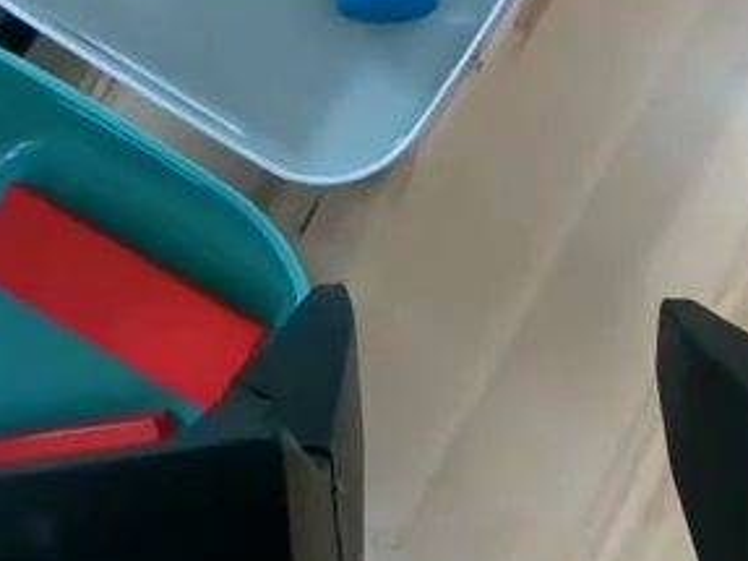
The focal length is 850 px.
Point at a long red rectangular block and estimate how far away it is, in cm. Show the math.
Pixel: (63, 267)
Endpoints: (86, 341), (138, 253)
Apparent size = sqrt((138 - 86)^2 + (341 - 253)^2) = 102 px
Real size ≈ 3.0 cm
Depth = focal length * real size / apparent size = 850 * 3.0 / 102 = 25.0 cm
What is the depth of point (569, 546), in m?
0.265
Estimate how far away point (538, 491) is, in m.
0.266
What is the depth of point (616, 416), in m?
0.269
